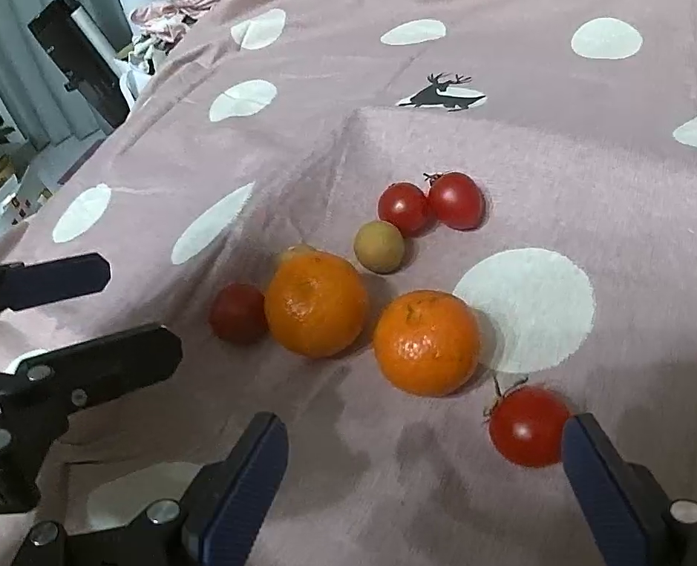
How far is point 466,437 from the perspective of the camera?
16.6cm

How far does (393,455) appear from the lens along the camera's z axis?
171mm

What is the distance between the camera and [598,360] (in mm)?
166

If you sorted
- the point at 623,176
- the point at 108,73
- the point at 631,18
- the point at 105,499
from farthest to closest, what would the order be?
the point at 108,73 → the point at 631,18 → the point at 623,176 → the point at 105,499

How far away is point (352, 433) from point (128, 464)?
11.2 centimetres

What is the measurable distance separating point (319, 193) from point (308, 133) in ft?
0.231

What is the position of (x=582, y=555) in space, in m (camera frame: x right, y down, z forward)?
(0.075, 0.093, 0.118)

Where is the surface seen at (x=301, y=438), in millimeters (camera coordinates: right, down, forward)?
(-22, 66, 187)

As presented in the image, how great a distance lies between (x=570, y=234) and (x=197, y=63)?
0.495 meters

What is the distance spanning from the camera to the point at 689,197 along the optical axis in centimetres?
17.9

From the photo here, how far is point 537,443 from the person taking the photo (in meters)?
0.138

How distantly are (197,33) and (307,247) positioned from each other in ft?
1.515

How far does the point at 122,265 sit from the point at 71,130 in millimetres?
1977

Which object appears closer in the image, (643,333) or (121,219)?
(643,333)

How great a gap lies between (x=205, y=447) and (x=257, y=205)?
131 millimetres

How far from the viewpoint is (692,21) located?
283mm

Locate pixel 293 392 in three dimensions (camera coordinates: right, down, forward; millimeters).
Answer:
(-26, 49, 203)

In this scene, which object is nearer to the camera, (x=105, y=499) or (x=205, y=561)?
(x=205, y=561)

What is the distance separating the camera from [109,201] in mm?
366

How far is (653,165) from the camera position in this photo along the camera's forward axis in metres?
0.192

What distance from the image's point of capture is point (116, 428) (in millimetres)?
198

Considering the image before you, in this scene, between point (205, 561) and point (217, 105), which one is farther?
point (217, 105)

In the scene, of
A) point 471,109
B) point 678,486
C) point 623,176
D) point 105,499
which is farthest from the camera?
point 471,109
